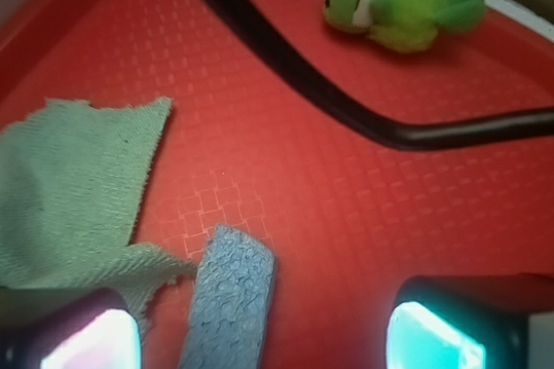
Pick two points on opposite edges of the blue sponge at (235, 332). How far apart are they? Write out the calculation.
True span ~ 2.5 cm
Edge pixels: (189, 323), (263, 338)
Apparent span = sqrt((263 - 189)**2 + (338 - 323)**2) = 76 px
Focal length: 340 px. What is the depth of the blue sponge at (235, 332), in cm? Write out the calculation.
Depth = focal length * true span / apparent span = 340 * 2.5 / 76 = 11.2 cm
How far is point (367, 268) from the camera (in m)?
0.140
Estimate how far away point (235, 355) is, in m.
0.109
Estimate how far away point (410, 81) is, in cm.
17.0
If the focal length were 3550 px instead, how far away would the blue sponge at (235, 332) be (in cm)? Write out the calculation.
Depth = focal length * true span / apparent span = 3550 * 2.5 / 76 = 116.8 cm
